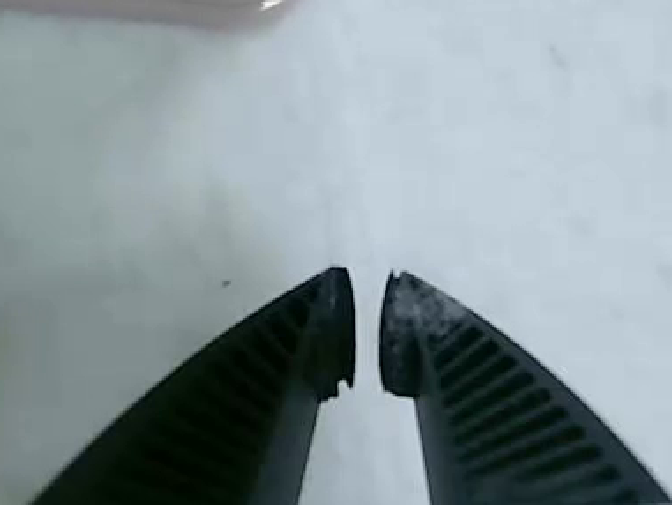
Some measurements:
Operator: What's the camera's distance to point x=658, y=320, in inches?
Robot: About 6.9 in from the camera.
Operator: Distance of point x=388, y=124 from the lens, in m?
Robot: Estimated at 0.167 m.
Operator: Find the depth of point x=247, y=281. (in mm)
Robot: 157 mm, roughly.
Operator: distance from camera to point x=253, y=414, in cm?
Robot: The camera is 10.2 cm from point x=253, y=414.
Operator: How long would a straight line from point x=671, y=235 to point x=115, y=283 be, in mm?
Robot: They're about 121 mm apart.
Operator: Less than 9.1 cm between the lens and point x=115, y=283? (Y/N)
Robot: N
